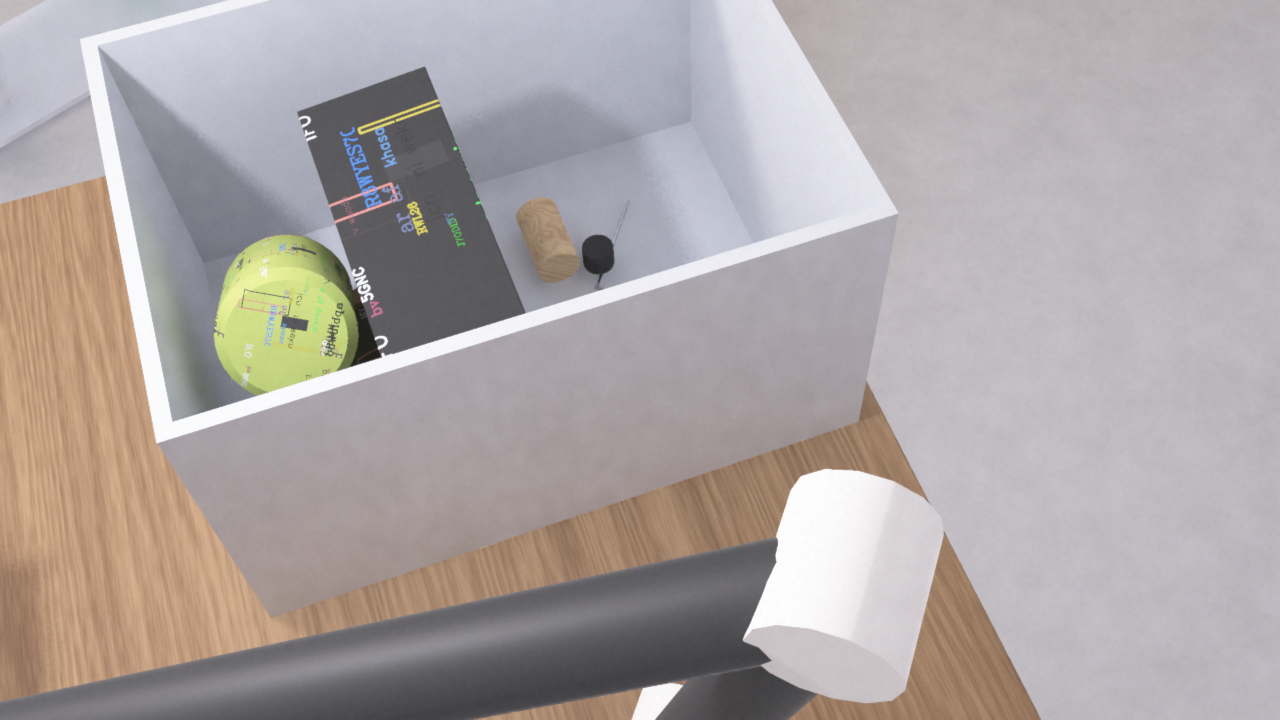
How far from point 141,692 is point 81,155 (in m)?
1.645

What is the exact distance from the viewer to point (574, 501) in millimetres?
883

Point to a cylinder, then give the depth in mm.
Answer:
(547, 240), 982 mm

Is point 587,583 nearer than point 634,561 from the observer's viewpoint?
Yes

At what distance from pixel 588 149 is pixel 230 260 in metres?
0.279

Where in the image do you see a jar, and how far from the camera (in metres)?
[285, 314], 0.765 metres

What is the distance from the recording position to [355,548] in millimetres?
835

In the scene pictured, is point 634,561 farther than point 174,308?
Yes

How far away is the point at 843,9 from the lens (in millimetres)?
2118

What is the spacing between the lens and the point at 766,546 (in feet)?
1.559

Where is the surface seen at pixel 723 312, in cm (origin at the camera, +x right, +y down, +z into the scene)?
(4.6, -2.6, 76.6)

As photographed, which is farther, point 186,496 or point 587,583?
point 186,496

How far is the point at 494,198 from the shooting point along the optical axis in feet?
3.426

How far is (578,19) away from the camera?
0.955 metres

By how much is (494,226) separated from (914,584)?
0.629 m

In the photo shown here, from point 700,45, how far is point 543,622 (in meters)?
0.596

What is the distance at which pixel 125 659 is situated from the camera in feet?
2.810

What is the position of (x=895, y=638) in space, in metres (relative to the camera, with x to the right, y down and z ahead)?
(0.082, 0.089, 0.446)

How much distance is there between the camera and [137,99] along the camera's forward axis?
2.889 feet
